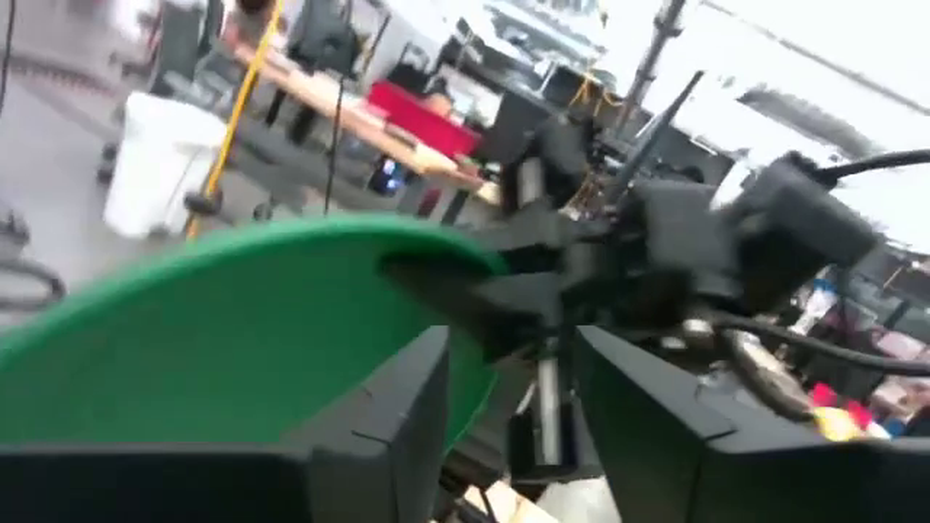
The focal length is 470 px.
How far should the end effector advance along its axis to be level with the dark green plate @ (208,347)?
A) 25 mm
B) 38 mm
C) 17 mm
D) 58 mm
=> D)
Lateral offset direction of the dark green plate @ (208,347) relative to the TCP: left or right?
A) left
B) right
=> A)
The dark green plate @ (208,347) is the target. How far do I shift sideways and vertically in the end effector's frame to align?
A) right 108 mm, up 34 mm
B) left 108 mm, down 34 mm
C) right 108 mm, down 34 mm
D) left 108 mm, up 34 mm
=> B)
